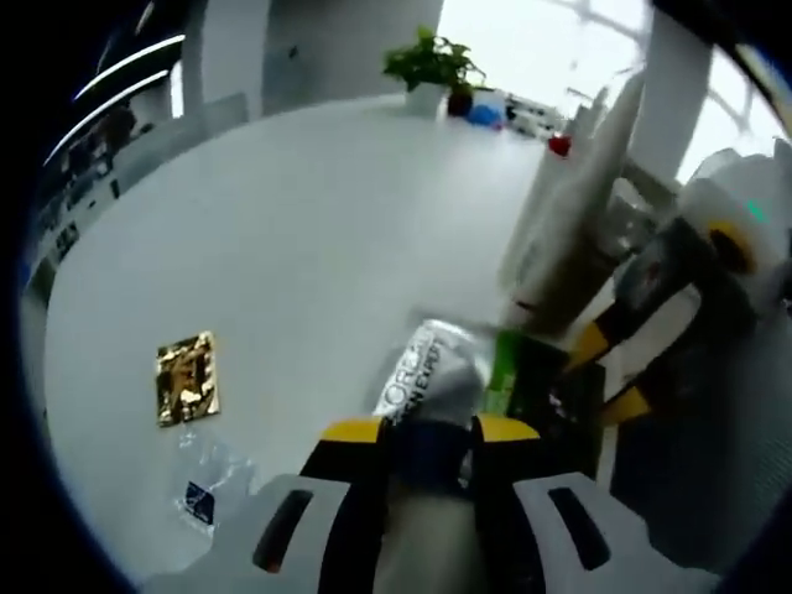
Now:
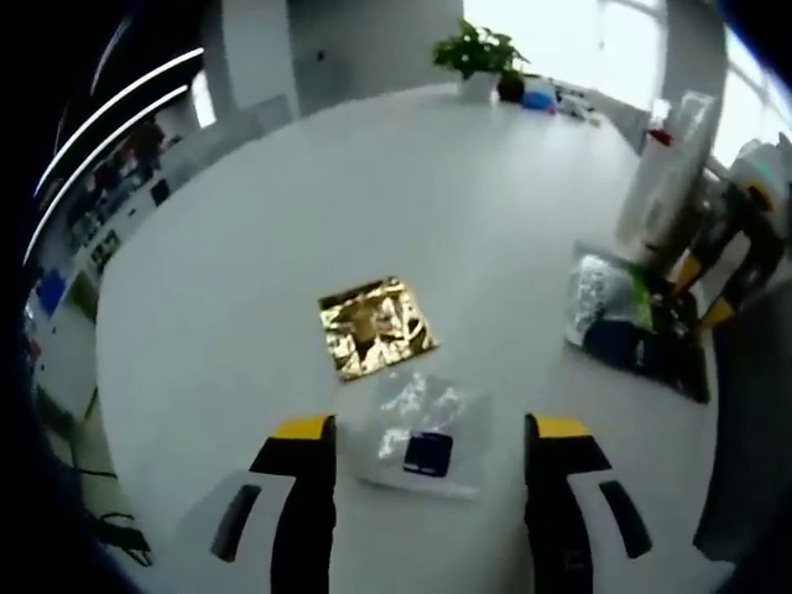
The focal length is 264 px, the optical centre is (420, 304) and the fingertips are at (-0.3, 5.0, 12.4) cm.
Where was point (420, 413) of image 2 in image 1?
[198, 469]
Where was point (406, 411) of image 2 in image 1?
[190, 465]
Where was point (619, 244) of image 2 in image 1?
[498, 295]
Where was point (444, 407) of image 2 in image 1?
[216, 467]
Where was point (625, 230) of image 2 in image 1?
[504, 278]
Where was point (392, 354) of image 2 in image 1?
[187, 412]
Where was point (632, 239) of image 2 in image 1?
[506, 292]
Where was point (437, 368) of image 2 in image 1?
[217, 430]
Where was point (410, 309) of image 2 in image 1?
[209, 370]
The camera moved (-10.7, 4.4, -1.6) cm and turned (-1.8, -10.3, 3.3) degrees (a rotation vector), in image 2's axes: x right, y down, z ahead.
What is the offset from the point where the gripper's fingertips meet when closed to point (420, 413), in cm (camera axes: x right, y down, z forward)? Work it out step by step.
Match in image 1: (198, 469)
Lens distortion: too large to triangulate
Estimated depth ≈ 12.9 cm
Right of the camera ≈ 0.0 cm
Down from the camera ≈ 5.7 cm
Offset = (right, down, depth) − fingertips = (0.0, 5.7, 12.9) − (-0.3, 5.0, 12.4) = (0.3, 0.7, 0.5) cm
Is that point where the fingertips would close? yes
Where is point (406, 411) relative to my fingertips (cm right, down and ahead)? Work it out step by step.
Match in image 1: (190, 465)
Lens distortion: too large to triangulate
Estimated depth ≈ 13.0 cm
Right of the camera ≈ -0.7 cm
Down from the camera ≈ 5.6 cm
Offset = (right, down, depth) − fingertips = (-0.7, 5.6, 13.0) − (-0.3, 5.0, 12.4) = (-0.4, 0.6, 0.6) cm
Is that point where the fingertips would close? maybe
